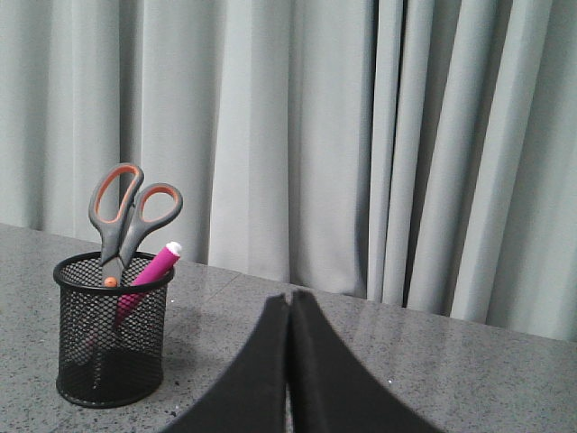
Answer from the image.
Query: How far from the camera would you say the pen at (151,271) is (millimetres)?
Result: approximately 359 millimetres
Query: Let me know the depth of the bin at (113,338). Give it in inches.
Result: approximately 12.9 inches
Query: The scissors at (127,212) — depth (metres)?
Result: approximately 0.409 metres
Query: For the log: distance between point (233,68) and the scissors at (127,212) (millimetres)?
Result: approximately 293 millimetres
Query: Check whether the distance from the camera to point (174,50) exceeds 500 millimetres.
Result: yes
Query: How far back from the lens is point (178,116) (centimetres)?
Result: approximately 65.6 centimetres
